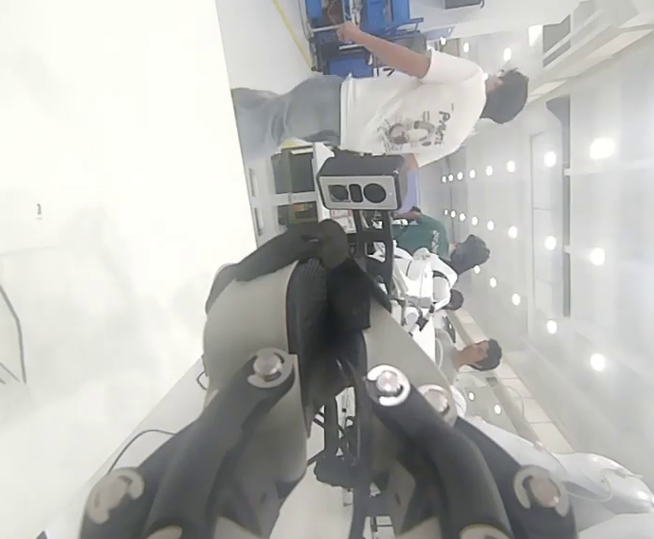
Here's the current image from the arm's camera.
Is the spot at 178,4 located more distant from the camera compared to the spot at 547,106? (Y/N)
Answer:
N
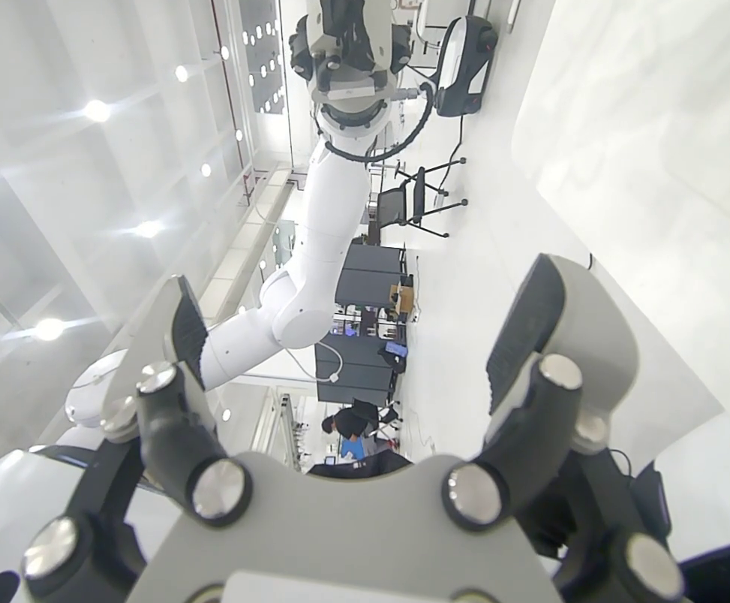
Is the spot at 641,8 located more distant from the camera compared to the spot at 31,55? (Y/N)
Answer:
N
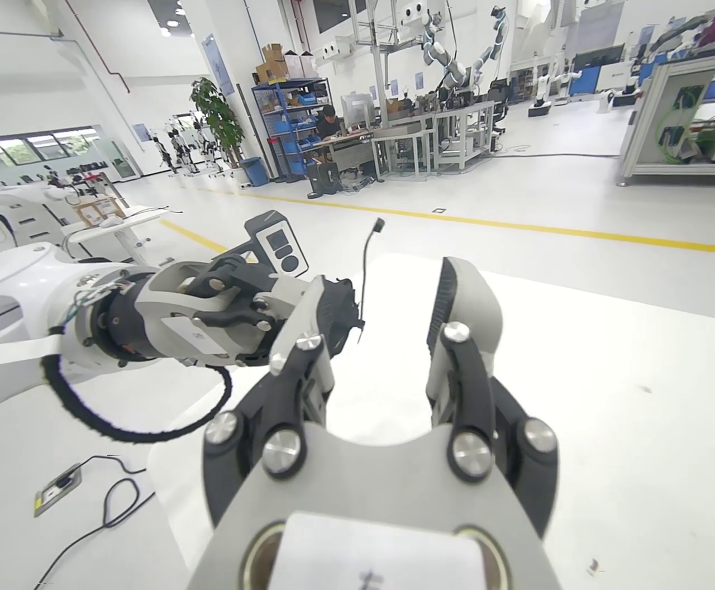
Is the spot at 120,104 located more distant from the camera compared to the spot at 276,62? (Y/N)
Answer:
Y
